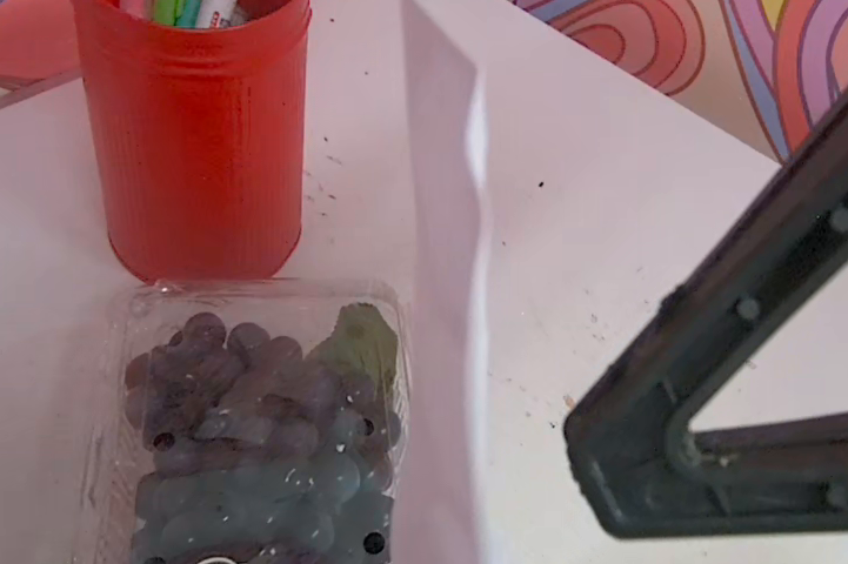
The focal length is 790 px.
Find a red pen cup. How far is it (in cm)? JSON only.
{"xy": [193, 95], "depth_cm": 35.7}
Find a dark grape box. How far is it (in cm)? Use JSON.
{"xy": [232, 555], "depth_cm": 27.6}
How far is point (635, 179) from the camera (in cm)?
59.0
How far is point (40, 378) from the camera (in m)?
0.385
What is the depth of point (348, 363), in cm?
35.4
